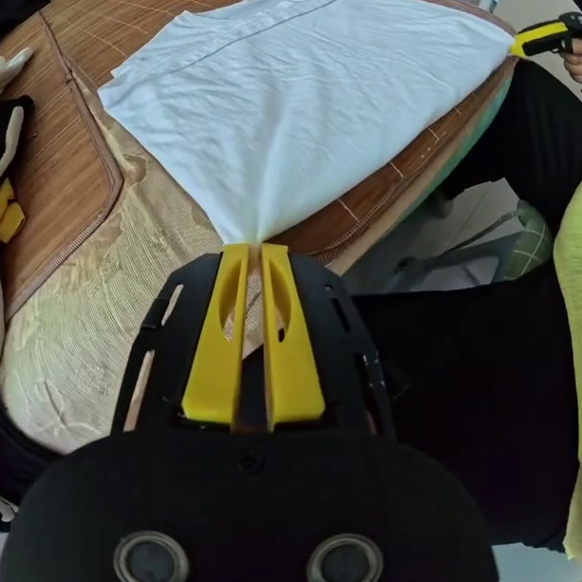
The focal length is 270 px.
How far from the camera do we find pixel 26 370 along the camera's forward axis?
0.694 feet

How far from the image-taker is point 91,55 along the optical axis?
339 mm

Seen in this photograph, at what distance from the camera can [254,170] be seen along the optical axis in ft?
0.787

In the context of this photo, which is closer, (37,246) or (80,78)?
(37,246)

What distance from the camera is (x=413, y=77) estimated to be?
0.281 m

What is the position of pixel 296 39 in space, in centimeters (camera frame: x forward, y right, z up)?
(32.9, 2.8, 42.2)

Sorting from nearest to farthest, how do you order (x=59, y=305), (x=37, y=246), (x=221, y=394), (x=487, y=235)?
1. (x=221, y=394)
2. (x=59, y=305)
3. (x=37, y=246)
4. (x=487, y=235)

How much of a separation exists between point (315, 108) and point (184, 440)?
0.334 m

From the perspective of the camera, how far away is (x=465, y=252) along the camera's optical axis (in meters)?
0.628

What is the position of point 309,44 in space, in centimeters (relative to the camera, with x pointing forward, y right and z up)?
(32.3, 4.7, 40.0)

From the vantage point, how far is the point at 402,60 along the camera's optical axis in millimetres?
294

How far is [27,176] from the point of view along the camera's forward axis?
0.959 feet

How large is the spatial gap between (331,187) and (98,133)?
14.74 inches

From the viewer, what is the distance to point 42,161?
0.296 metres

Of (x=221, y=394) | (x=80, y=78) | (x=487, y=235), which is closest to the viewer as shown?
(x=221, y=394)

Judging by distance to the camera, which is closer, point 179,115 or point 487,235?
point 179,115

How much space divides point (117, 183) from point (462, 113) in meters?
0.492

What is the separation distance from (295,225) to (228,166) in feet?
0.293

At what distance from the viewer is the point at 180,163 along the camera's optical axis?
9.64 inches

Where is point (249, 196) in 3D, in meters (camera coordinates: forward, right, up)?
(0.232, -0.037, 0.087)

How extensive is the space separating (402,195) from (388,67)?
0.704ft

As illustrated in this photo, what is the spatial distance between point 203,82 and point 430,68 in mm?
347

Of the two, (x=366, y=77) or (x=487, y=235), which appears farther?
(x=487, y=235)
